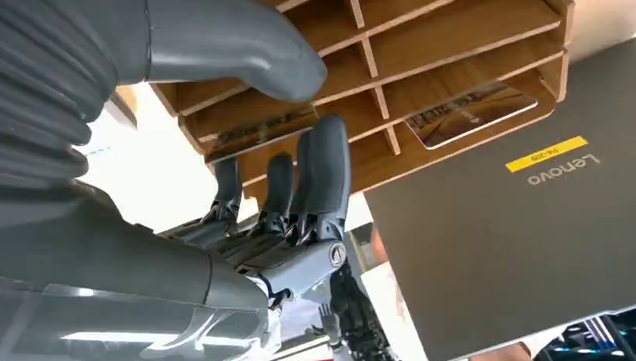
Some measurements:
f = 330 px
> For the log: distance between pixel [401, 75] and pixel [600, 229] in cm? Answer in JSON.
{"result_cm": 22.0}
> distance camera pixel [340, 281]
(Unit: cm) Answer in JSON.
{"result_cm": 206.9}
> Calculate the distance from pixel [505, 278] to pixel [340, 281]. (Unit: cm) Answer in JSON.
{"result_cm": 188.7}
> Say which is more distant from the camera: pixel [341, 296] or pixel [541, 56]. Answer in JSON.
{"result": "pixel [341, 296]"}
